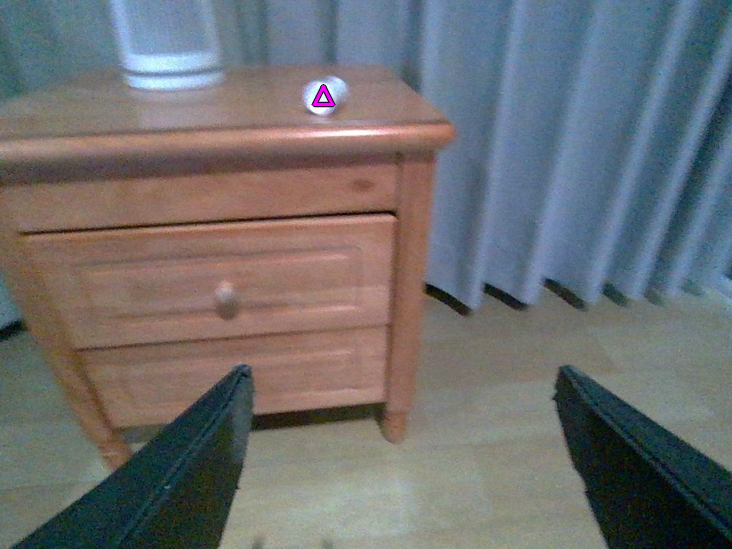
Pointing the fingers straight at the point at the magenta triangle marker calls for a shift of 2.0in left and 0.1in up.
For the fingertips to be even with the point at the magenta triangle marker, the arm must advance 15.6in.
